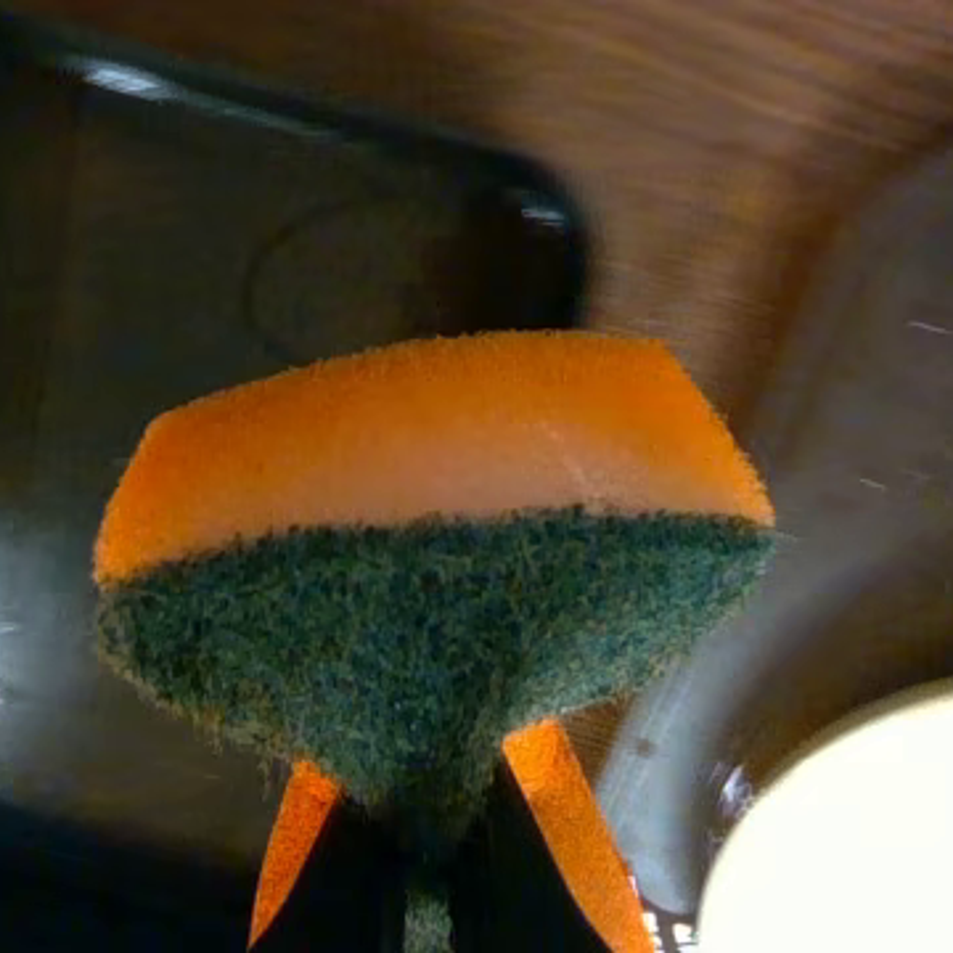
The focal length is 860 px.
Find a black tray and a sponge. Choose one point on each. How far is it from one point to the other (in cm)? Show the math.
Black tray: at (93, 228), depth ≈ 23.1 cm
Sponge: at (432, 530), depth ≈ 6.1 cm
Gap across the image ≈ 11.7 cm
Depth gap = 23.1 − 6.1 = 17.0 cm
Distance = √(gap across the image² + depth gap²) = √(11.7² + 17.0²) = 20.6 cm
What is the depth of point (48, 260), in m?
0.234
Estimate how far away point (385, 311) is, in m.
0.232
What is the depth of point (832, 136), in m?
0.214
